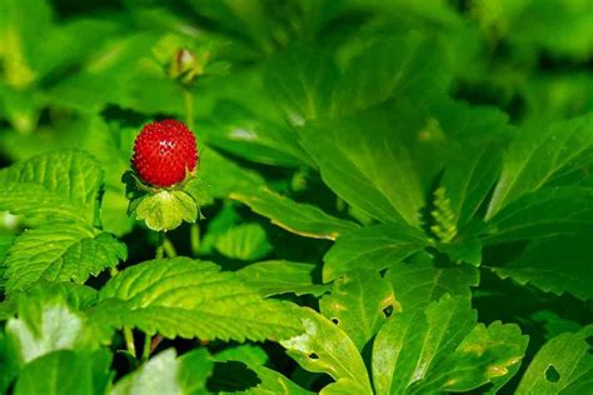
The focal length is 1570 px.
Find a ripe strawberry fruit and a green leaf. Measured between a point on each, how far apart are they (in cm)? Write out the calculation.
Ripe strawberry fruit: at (164, 153), depth ≈ 28.1 cm
Green leaf: at (192, 303), depth ≈ 27.2 cm
Offset across the image ≈ 2.7 cm
Depth offset = 28.1 - 27.2 = 0.9 cm
Straight-line distance = sqrt(offset across the image^2 + depth offset^2) = sqrt(2.7^2 + 0.9^2) = 2.8 cm
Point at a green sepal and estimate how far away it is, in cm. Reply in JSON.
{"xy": [160, 204], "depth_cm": 28.3}
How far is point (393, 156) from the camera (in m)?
0.333
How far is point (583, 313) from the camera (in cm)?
32.4
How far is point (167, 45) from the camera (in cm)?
35.6
